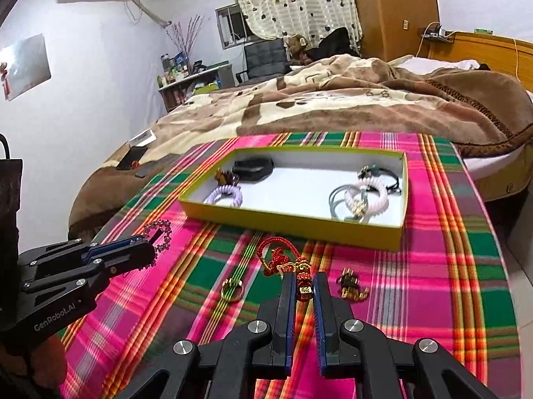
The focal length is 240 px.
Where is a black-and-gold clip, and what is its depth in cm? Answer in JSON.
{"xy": [351, 287], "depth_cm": 19.1}
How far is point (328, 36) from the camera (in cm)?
204.1
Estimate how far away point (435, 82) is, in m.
0.788
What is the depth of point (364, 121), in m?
0.671
